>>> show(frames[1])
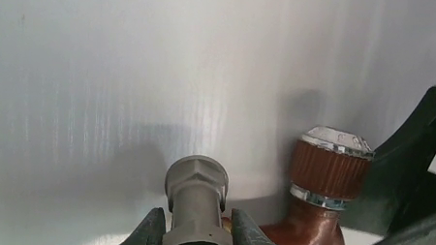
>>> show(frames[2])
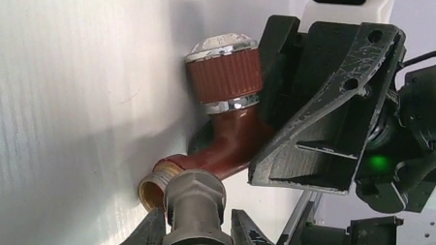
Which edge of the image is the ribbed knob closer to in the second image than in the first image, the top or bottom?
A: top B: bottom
A

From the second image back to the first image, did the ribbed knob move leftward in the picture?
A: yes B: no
B

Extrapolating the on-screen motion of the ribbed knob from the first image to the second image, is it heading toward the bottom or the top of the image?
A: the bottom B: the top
B

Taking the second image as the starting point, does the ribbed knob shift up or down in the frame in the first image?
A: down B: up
A

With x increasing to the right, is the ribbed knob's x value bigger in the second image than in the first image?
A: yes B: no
B

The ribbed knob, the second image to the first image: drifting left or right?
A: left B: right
B

